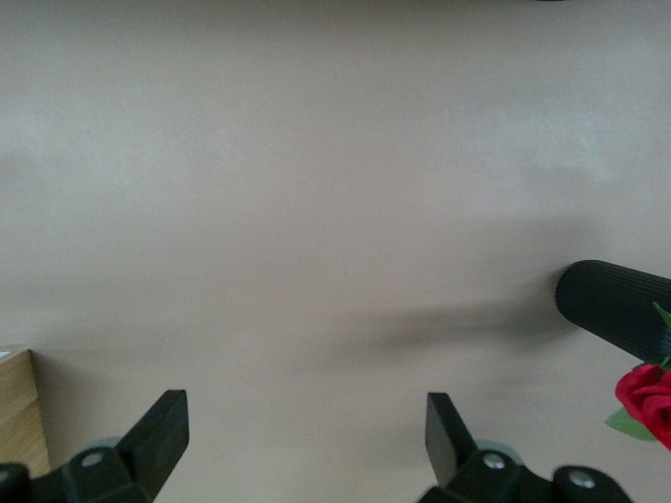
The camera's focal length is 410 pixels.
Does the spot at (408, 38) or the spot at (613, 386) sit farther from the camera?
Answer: The spot at (613, 386).
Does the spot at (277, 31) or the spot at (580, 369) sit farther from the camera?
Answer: The spot at (580, 369).
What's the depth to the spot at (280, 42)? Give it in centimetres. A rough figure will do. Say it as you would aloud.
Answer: Fifty-two centimetres.
